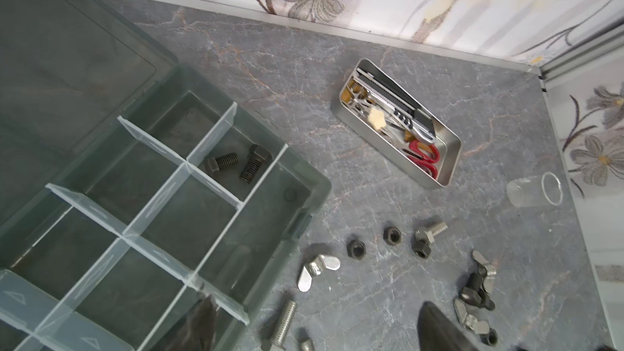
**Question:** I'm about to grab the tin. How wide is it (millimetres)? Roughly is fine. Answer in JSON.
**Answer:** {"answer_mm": 99}

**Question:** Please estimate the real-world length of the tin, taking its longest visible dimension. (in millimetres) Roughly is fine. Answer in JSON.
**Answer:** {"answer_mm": 204}

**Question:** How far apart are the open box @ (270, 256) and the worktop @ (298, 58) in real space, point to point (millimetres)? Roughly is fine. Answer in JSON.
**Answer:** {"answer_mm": 250}

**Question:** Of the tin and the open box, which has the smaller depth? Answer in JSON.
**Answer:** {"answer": "open box"}

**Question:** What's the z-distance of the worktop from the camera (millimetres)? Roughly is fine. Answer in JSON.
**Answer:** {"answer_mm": 361}

